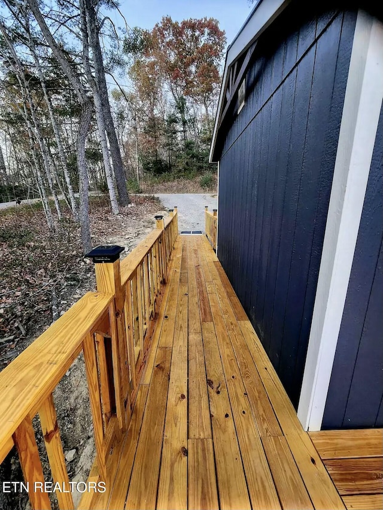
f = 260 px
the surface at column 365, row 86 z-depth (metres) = 1.38
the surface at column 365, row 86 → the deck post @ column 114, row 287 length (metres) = 1.77
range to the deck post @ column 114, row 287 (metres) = 1.59
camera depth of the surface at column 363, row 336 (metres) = 1.69
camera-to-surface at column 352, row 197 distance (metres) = 1.49
